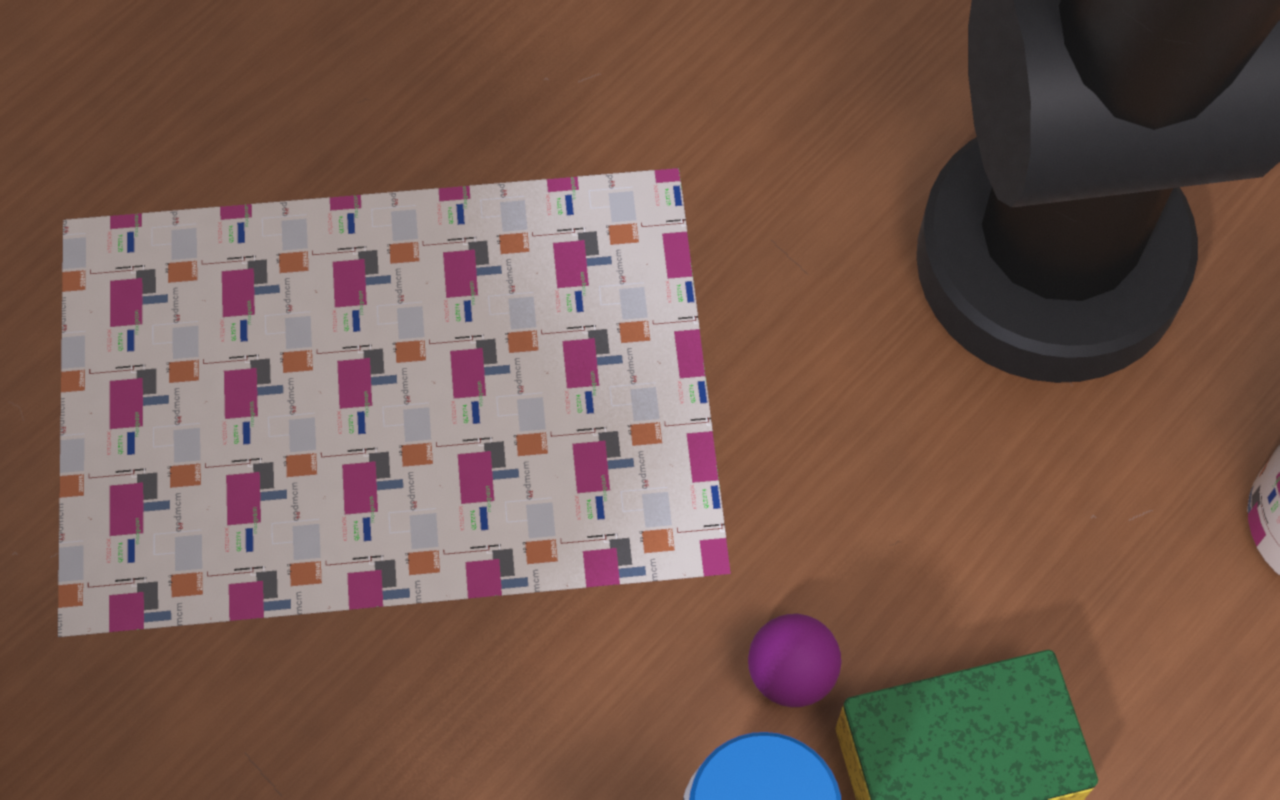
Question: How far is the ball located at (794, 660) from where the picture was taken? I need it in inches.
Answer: 34.6

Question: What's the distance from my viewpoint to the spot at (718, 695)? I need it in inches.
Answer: 35.9

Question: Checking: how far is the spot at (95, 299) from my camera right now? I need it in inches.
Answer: 38.9

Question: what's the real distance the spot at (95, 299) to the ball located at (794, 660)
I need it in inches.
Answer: 14.7

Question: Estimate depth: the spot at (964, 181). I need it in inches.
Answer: 38.6

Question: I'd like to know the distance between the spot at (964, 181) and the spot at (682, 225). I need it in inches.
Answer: 5.3

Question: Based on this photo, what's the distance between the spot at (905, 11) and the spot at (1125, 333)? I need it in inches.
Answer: 8.6

